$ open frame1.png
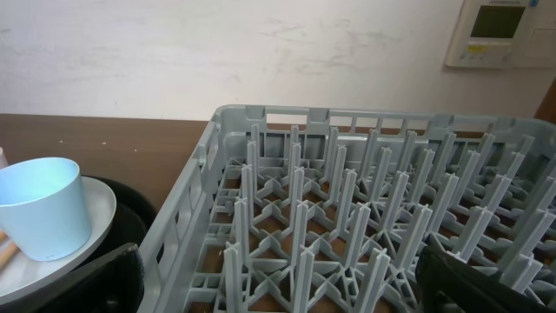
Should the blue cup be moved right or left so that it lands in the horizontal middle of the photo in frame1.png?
Right.

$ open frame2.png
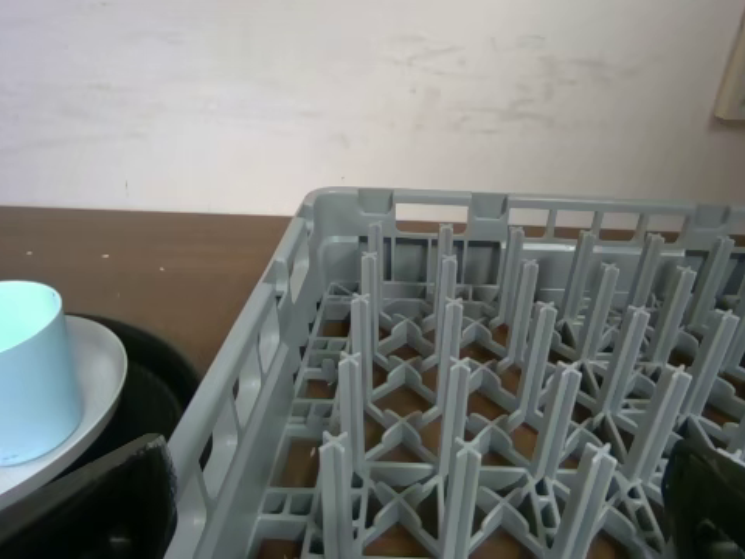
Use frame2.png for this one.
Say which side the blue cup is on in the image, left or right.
Left.

